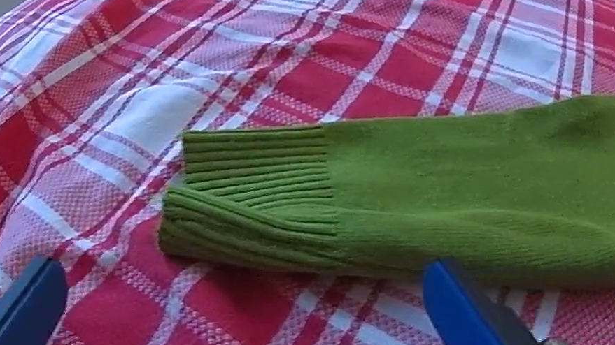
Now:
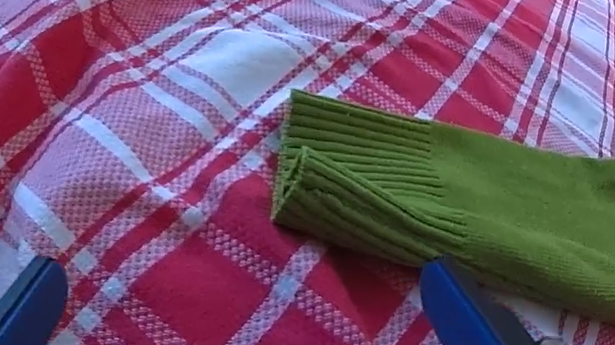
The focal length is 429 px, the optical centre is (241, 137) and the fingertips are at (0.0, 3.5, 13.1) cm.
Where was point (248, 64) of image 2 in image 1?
[158, 117]
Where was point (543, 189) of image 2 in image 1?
[467, 159]
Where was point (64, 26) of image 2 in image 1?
[8, 125]
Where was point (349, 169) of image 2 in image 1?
[216, 194]
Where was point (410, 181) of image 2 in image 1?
[295, 190]
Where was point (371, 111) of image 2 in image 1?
[263, 131]
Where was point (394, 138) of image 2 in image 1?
[285, 151]
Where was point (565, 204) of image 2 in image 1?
[500, 167]
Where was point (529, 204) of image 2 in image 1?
[446, 180]
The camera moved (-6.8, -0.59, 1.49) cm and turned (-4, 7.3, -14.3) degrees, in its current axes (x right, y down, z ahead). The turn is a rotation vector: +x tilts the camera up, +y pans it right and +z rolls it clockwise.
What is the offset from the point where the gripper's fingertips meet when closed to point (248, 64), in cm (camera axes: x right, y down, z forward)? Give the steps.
Same point in image 1: (158, 117)
Lens distortion: small
Without the rotation = (158, 117) rotated by (4, -7.3, 14.3) degrees = (111, 58)
Parallax in x = 111 − 248 = -137 px
Pixels from centre = 111 − 241 = -130 px
Depth = (focal length × move right − pixels from centre × move ahead) ÷ parallax = (429 × (-6.8) − (-130) × 1.49) ÷ (-137) = (-2917.2 − (-193.7)) ÷ (-137) = -2723.5 ÷ (-137) = 19.9 cm
Right of the camera = (x − centre x) × depth ÷ focal length = (248 − 241) × 19.9 ÷ 429 = 0.3 cm
Down from the camera = (y − centre y) × depth ÷ focal length = (64 − 137) × 19.9 ÷ 429 = -3.4 cm
Offset = (right, down, depth) − fingertips = (0.3, -3.4, 19.9) − (0.0, 3.5, 13.1) = (0.3, -6.9, 6.8) cm
Between the fingers? no
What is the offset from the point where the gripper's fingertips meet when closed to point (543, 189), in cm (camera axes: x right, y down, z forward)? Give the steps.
Same point in image 1: (467, 159)
Lens distortion: too large to triangulate
Depth by eye ≈ 16.1 cm
Right of the camera ≈ 13.9 cm
Down from the camera ≈ 2.4 cm
Offset = (right, down, depth) − fingertips = (13.9, 2.4, 16.1) − (0.0, 3.5, 13.1) = (13.9, -1.1, 3.0) cm
Between the fingers? no
